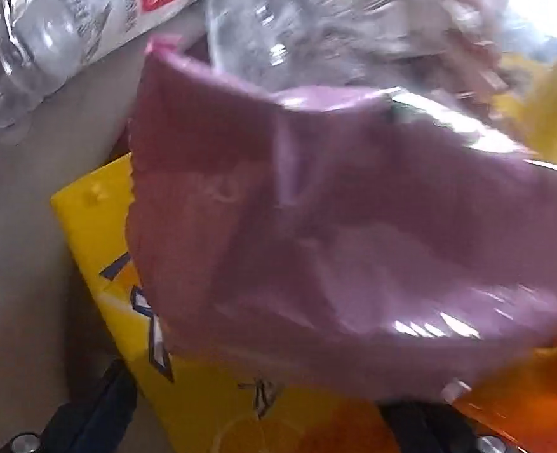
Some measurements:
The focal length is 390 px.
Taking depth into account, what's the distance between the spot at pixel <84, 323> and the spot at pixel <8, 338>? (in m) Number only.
0.033

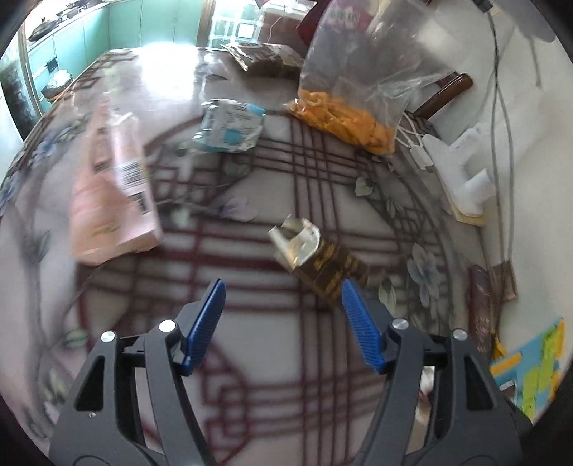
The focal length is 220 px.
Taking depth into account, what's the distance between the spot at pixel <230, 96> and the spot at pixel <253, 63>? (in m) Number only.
0.081

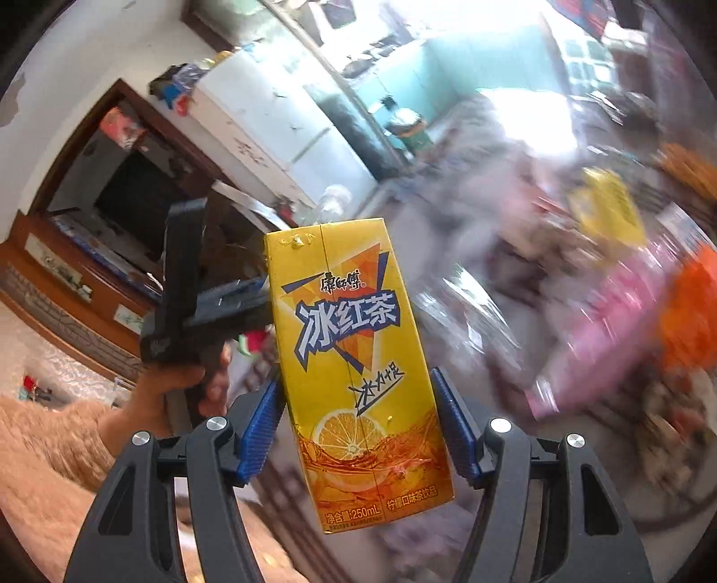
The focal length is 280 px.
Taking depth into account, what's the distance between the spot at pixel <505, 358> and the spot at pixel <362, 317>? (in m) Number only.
0.176

